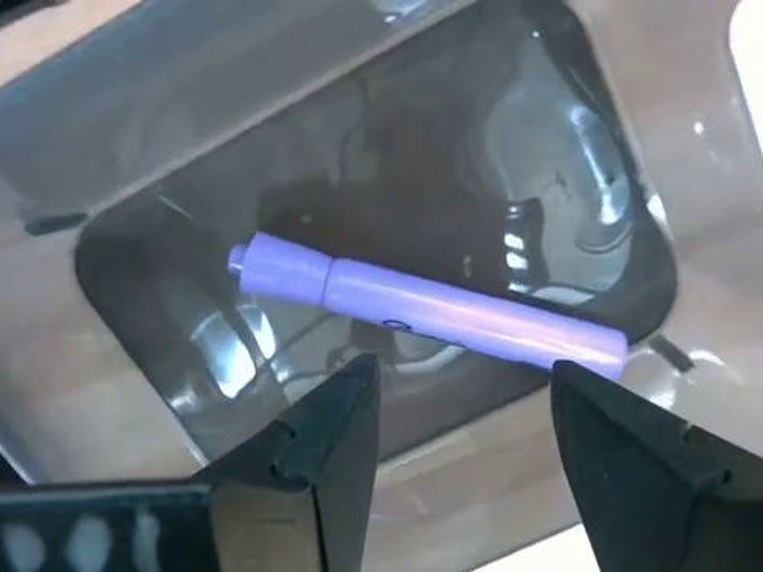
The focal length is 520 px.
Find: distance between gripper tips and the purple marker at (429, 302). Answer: 50 mm.
